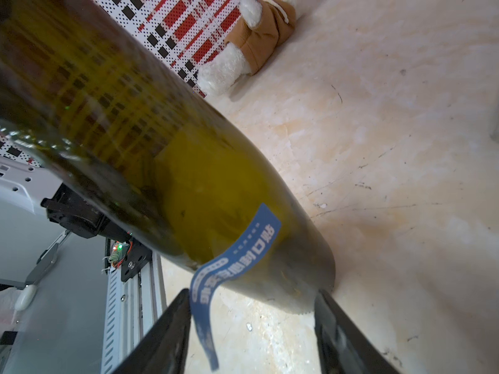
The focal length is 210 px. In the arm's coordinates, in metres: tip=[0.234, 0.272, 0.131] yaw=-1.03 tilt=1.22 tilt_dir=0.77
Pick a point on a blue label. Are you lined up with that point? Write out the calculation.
Blue label: at (247, 251)
Going straight down, the gripper lands at: (329, 334)
Error right in the picture ≈ 0.007 m, after correcting for the viewing angle (in raw pixels, the point is left of the landing spot)
Error up in the picture ≈ 0.017 m
Picture right, in the arm's axes = (cos(yaw), sin(yaw)) = (cos(-1.03), sin(-1.03)) = (0.515, -0.857)
Picture up, in the arm's axes = (-sin(yaw), cos(yaw)) = (0.857, 0.515)
Move = error right * picture right + error up * picture up = 0.007 * (0.515, -0.857) + 0.017 * (0.857, 0.515) = (0.018, 0.003) m
Goal = tip + move = (0.234, 0.272) + (0.018, 0.003) = (0.252, 0.275) m
Distance to move = sqrt(0.018^2 + 0.003^2) = 0.018 m
Lined up (within 0.02 m)? 0.018 < 0.02, so yes
